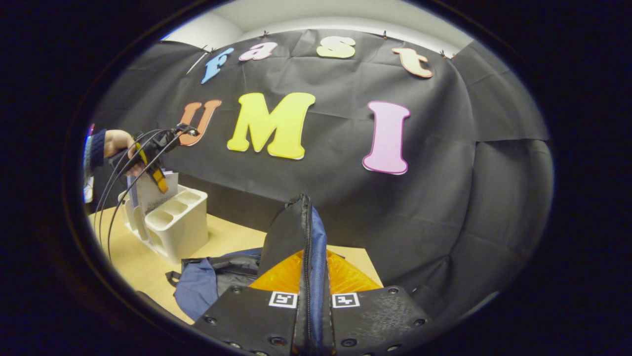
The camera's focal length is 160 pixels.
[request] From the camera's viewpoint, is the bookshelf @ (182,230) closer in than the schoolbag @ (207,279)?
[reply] nope
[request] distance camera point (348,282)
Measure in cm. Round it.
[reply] 9 centimeters
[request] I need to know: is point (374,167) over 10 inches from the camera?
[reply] yep
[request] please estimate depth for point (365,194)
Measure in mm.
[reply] 554 millimeters
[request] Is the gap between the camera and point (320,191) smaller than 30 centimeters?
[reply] nope
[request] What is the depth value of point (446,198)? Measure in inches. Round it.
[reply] 19 inches
